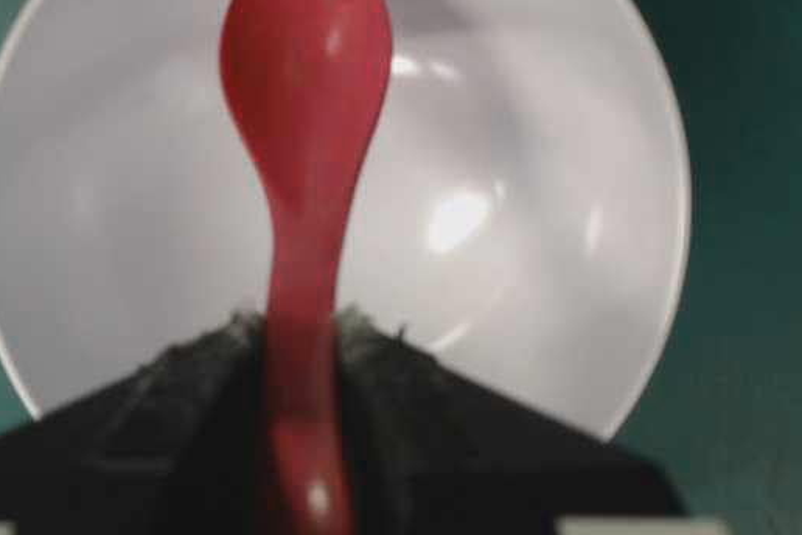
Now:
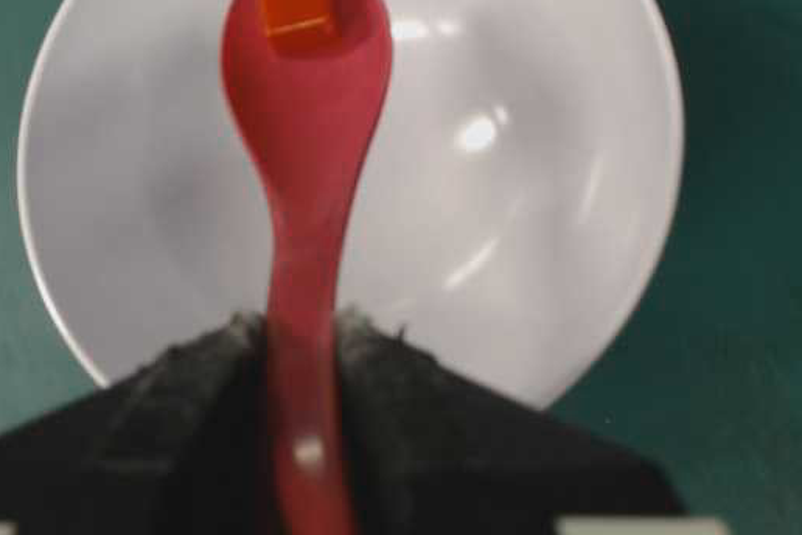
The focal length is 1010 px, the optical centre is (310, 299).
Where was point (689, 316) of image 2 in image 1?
[692, 337]
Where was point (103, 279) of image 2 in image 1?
[75, 333]
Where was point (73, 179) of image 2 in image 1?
[35, 231]
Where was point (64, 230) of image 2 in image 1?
[29, 291]
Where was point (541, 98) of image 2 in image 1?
[539, 121]
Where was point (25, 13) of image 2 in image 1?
out of view
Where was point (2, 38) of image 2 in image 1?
out of view
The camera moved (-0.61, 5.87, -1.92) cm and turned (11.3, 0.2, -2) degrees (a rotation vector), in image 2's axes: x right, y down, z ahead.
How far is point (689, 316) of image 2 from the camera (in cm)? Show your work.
Match in image 1: (692, 337)
Lens distortion: small
Without the rotation = (692, 337) rotated by (-11.3, -0.2, 2) degrees = (694, 554)
Shift in y = 554 - 316 = 238 px
Pixels from centre = 554 - 299 = 255 px
Depth = (focal length * move down - pixels from centre * move ahead) / shift = (1010 * 5.87 - 255 * (-1.92)) / 238 = (5928.7 - (-489.6)) / 238 = 6418.3 / 238 = 27.0 cm
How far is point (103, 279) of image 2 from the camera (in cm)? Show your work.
Match in image 1: (75, 333)
Lens distortion: small
Without the rotation = (75, 333) rotated by (-11.3, -0.2, 2) degrees = (61, 528)
Shift in y = 528 - 279 = 249 px
Pixels from centre = 528 - 299 = 229 px
Depth = (focal length * move down - pixels from centre * move ahead) / shift = (1010 * 5.87 - 229 * (-1.92)) / 249 = (5928.7 - (-439.68)) / 249 = 6368.38 / 249 = 25.6 cm
